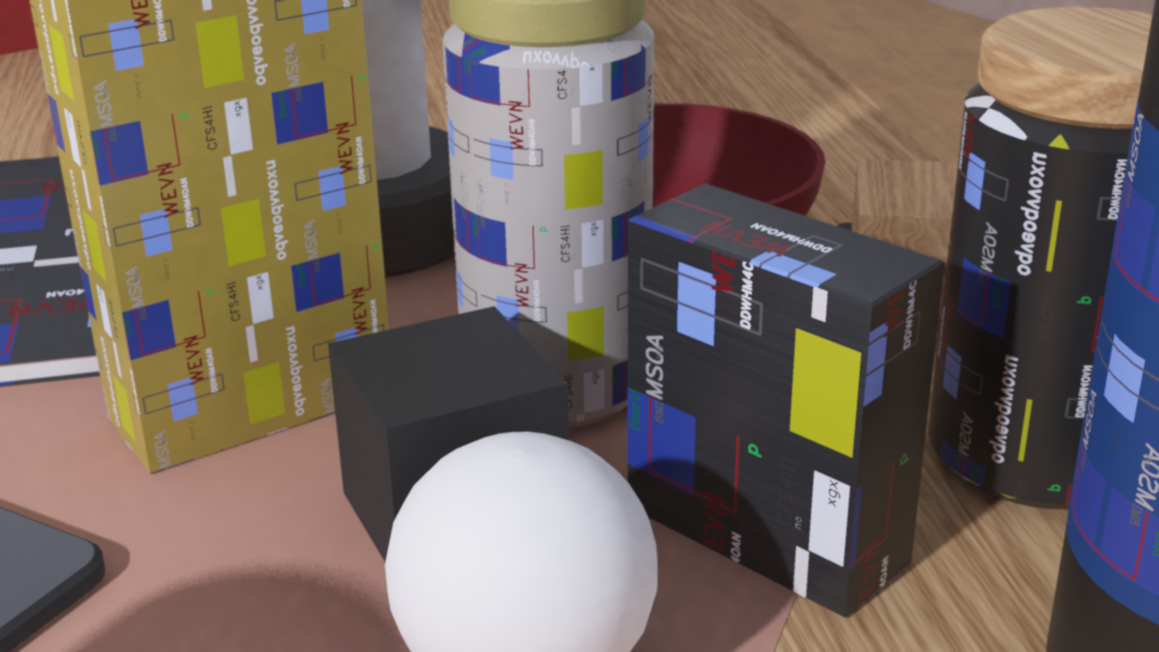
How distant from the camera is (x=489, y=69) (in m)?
0.433

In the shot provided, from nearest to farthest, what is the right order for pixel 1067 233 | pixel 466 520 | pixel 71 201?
pixel 466 520
pixel 1067 233
pixel 71 201

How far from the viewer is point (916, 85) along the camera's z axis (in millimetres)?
2721

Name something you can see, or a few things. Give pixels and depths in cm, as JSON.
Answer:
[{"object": "ball", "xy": [521, 552], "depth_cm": 33.9}, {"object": "box", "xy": [780, 390], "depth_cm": 39.0}]

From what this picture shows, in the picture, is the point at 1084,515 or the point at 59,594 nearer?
the point at 1084,515

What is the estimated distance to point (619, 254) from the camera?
1.522 ft

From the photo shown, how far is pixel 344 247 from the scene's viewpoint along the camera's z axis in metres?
0.478

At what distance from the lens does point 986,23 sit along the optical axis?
3049mm

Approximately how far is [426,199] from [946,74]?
2.351 metres

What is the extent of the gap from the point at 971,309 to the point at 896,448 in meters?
0.060

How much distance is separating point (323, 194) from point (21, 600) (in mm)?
148

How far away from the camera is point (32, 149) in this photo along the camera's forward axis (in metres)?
0.721

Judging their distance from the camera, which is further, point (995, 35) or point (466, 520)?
point (995, 35)

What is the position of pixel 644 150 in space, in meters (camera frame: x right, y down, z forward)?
(0.020, -0.053, 0.459)

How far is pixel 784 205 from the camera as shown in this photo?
0.550 m

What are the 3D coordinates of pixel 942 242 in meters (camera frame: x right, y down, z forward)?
(0.124, -0.029, 0.515)

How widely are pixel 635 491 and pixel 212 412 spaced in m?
0.137

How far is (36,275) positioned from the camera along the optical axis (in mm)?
576
